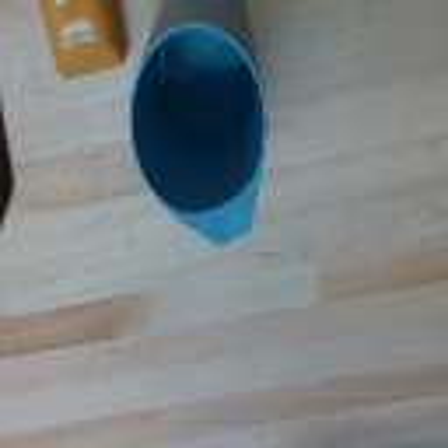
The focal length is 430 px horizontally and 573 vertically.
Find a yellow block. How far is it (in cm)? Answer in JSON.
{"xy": [82, 36], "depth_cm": 28.8}
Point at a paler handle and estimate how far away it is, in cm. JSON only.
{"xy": [232, 215], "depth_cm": 26.6}
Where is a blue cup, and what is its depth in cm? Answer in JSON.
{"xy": [197, 113], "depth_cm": 34.3}
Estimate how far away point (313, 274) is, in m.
0.394
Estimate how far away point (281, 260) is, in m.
0.389
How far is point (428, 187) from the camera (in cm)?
36.3
